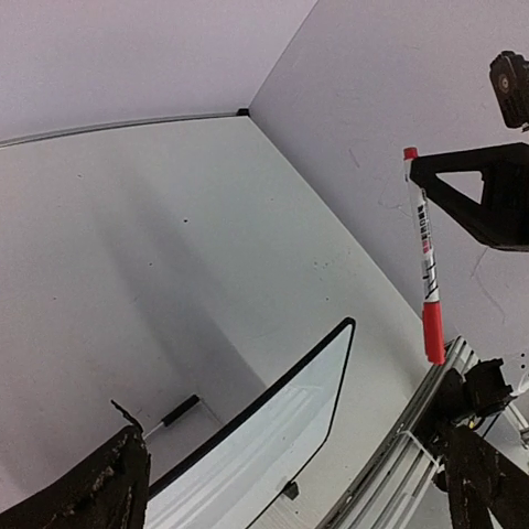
the small red cylindrical plastic cap at (x=433, y=327) L/R of the fingertips: Right
fingers to the small red cylindrical plastic cap at (x=433, y=327) forward along the approach axis: 12.0 cm
